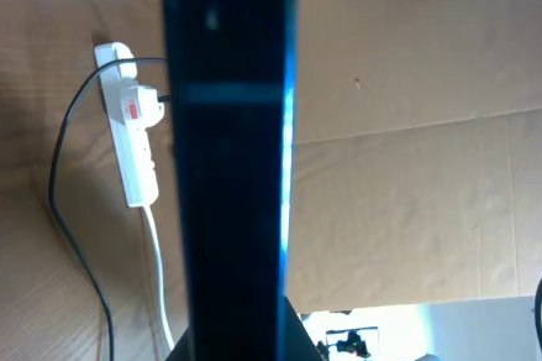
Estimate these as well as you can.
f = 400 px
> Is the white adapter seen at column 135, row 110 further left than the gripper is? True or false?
True
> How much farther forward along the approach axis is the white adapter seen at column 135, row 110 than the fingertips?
Roughly 396 millimetres ahead of the tips.
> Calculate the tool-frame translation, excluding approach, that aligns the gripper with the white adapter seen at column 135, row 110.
The gripper should go 142 millimetres left and 73 millimetres down.
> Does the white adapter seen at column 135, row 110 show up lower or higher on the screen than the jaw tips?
In the image, the white adapter seen at column 135, row 110 appears higher than the jaw tips.
